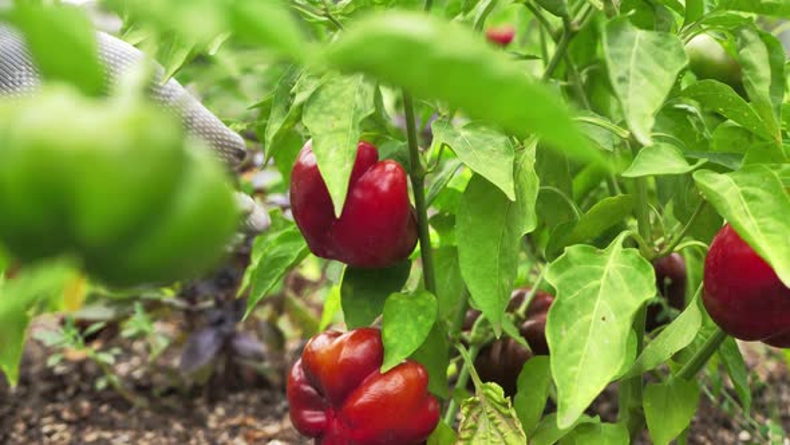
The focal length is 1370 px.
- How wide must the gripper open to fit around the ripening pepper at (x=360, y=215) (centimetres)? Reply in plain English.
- The breadth of the ripening pepper at (x=360, y=215) is about 7.4 centimetres.
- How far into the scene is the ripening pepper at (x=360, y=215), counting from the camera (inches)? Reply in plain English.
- The z-distance from the camera to the ripening pepper at (x=360, y=215) is 33.6 inches.
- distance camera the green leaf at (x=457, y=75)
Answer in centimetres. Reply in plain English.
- From where the picture was taken, the green leaf at (x=457, y=75) is about 44.6 centimetres away.
